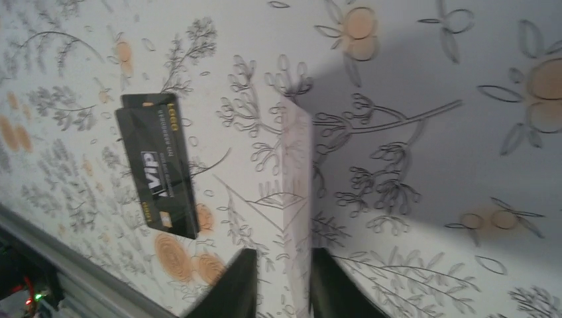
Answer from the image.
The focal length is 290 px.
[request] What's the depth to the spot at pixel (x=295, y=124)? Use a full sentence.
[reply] Relative to the camera, the spot at pixel (x=295, y=124) sits at a depth of 12.0 centimeters.
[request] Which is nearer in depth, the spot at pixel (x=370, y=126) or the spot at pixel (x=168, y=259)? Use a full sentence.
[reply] Checking the spot at pixel (x=370, y=126) against the spot at pixel (x=168, y=259), the one with less depth is the spot at pixel (x=370, y=126).
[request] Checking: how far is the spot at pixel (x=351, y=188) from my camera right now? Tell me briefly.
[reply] The spot at pixel (x=351, y=188) sits 11.5 centimeters from the camera.
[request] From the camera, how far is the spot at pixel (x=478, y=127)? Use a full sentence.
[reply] The photo places the spot at pixel (x=478, y=127) at a depth of 8.7 centimeters.
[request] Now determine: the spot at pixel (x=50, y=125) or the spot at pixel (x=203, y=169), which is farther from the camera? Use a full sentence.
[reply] Depth comparison of the spot at pixel (x=50, y=125) and the spot at pixel (x=203, y=169): the farther is the spot at pixel (x=50, y=125).
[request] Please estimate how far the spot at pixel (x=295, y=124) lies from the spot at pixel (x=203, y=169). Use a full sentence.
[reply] The Euclidean distance from the spot at pixel (x=295, y=124) to the spot at pixel (x=203, y=169) measures 6.6 centimeters.
